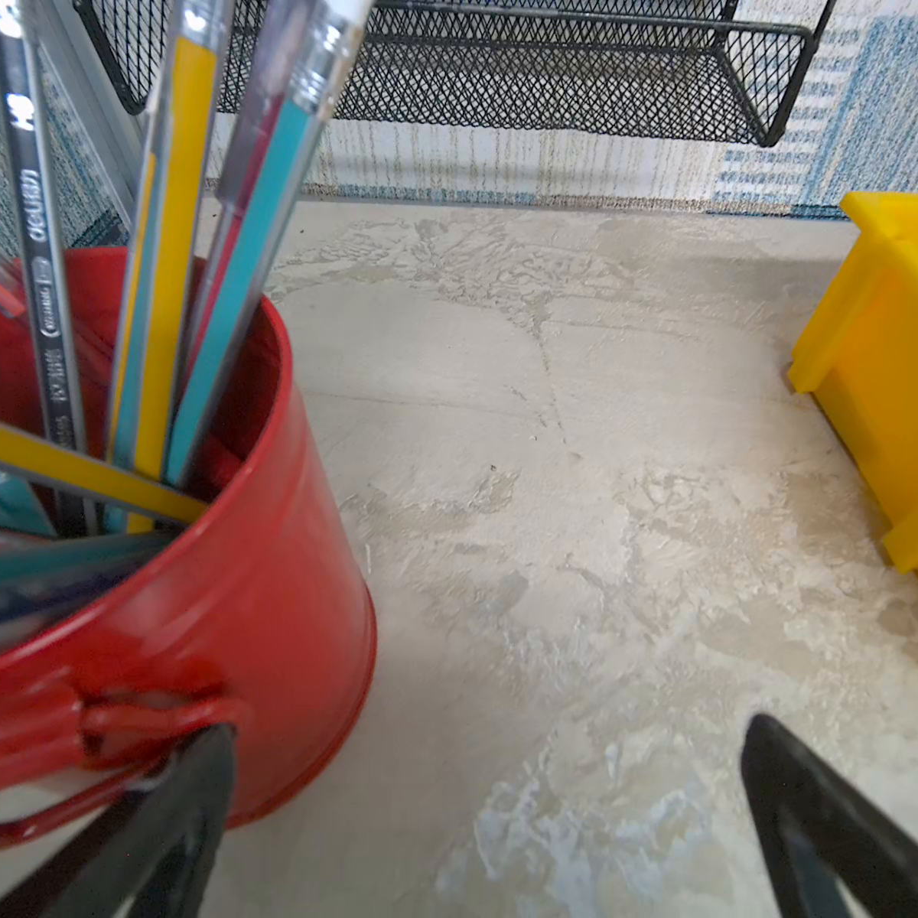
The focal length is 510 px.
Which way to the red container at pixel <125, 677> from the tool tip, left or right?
Left, as far as I can tell.
